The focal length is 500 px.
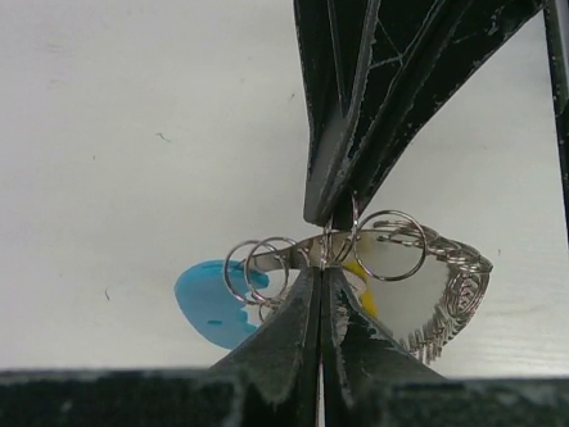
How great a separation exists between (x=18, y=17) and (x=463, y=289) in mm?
553

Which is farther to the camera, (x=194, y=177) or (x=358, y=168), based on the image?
(x=194, y=177)

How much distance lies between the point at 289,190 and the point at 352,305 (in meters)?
0.265

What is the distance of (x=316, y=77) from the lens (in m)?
0.155

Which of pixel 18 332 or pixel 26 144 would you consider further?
pixel 26 144

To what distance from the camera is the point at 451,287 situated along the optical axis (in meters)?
0.174

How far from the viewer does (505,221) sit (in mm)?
326

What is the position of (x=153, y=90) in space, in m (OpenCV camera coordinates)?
(-0.114, -0.108, 0.451)

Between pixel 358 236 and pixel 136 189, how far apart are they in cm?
28.2

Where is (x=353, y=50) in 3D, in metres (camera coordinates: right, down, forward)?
(0.019, -0.045, 0.138)

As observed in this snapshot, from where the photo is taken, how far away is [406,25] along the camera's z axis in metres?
0.111

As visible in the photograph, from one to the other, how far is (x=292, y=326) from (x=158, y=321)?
0.849 ft

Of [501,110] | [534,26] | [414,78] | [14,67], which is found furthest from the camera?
[14,67]

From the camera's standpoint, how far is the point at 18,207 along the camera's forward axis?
1.349 ft

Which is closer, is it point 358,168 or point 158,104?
point 358,168

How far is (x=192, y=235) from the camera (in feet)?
1.205

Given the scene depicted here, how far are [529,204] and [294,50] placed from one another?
240 mm

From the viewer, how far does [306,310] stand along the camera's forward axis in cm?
10.7

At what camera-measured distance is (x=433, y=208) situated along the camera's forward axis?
34.1 centimetres

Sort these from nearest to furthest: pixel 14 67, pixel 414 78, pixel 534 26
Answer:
pixel 414 78 → pixel 534 26 → pixel 14 67

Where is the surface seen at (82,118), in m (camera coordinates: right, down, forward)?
(-0.174, -0.082, 0.449)

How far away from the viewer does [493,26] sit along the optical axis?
0.111 meters

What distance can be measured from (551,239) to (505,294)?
2.03 inches
